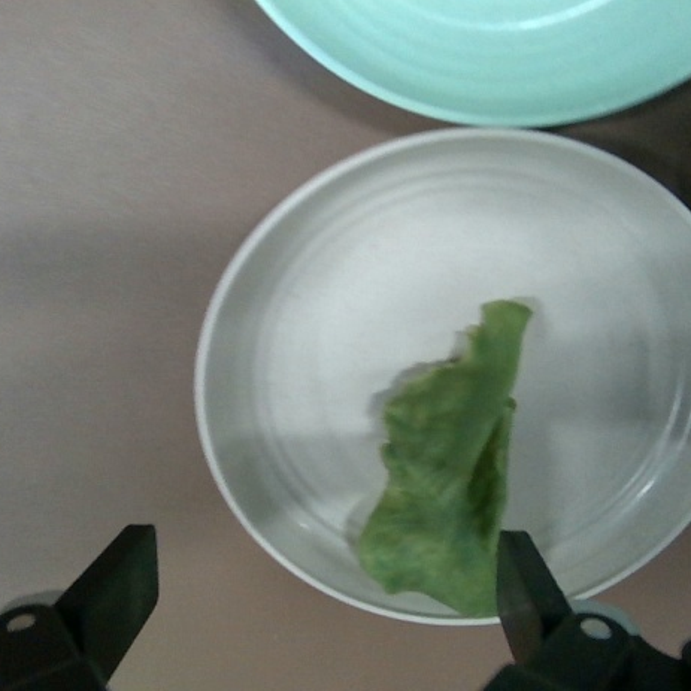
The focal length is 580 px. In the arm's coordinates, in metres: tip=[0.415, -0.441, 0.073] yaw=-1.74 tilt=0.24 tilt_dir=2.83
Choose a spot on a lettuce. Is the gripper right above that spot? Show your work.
Lettuce: pixel (449, 467)
Where the gripper would land: (345, 428)
Gap right in the image: about 0.039 m
Gap up in the image: about 0.005 m (measured parallel to the ground, though from here the point appears below the landing spot)
Image right, in the arm's axes = (cos(yaw), sin(yaw)) = (cos(-1.74), sin(-1.74)) = (-0.168, -0.986)
Image up, in the arm's axes = (-sin(yaw), cos(yaw)) = (0.986, -0.168)
Move = gap right * image right + gap up * image up = 0.039 * (-0.168, -0.986) + 0.005 * (0.986, -0.168) = (-0.002, -0.039) m
Goal = tip + move = (0.415, -0.441) + (-0.002, -0.039) = (0.413, -0.480) m
Length of the move = sqrt((-0.002)^2 + (-0.039)^2) = 0.039 m
Lined up (within 0.02 m)? 0.039 >= 0.02, so no
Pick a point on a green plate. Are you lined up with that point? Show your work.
Green plate: pixel (526, 35)
Where the gripper would land: (345, 428)
Gap right in the image: about 0.063 m
Gap up in the image: about 0.143 m
Image right, in the arm's axes = (cos(yaw), sin(yaw)) = (cos(-1.74), sin(-1.74)) = (-0.168, -0.986)
Image up, in the arm's axes = (-sin(yaw), cos(yaw)) = (0.986, -0.168)
Move = gap right * image right + gap up * image up = 0.063 * (-0.168, -0.986) + 0.143 * (0.986, -0.168) = (0.130, -0.086) m
Goal = tip + move = (0.415, -0.441) + (0.130, -0.086) = (0.545, -0.527) m
Length of the move = sqrt(0.130^2 + (-0.086)^2) = 0.156 m
Lined up (within 0.02 m)? 0.156 >= 0.02, so no
